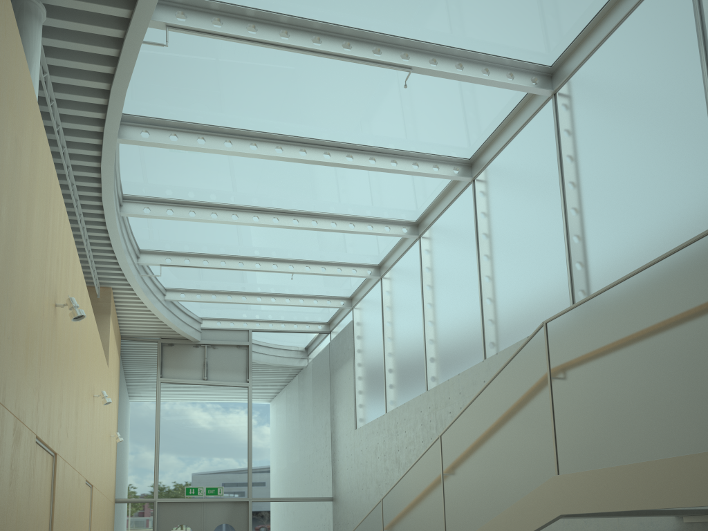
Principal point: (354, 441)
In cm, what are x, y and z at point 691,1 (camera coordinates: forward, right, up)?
(469, 269, 352)

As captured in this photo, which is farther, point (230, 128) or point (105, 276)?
point (105, 276)

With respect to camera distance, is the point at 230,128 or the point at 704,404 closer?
the point at 704,404

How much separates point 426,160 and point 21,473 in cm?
640

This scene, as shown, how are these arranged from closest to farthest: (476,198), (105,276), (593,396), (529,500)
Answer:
(593,396) < (529,500) < (476,198) < (105,276)

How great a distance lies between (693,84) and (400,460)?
6.44 meters

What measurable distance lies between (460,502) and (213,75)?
489 centimetres

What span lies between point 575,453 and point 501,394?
911 mm

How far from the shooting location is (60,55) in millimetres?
4930

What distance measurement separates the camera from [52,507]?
4.80 m

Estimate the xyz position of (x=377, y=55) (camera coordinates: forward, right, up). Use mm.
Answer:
(5841, 237, 3835)

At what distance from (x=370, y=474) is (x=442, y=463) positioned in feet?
20.2

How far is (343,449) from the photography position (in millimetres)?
12989

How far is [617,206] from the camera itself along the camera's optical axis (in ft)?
17.7

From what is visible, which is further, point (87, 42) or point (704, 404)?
point (87, 42)

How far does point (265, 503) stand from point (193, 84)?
8.75 m

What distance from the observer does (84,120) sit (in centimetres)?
577

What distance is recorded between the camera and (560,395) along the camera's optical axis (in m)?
3.66

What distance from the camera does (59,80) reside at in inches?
203

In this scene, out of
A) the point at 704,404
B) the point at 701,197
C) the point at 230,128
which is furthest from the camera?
the point at 230,128

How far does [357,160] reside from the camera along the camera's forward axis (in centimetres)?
737

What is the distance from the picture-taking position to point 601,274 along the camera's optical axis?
18.3ft

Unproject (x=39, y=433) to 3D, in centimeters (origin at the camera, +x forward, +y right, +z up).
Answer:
(408, -219, 6)
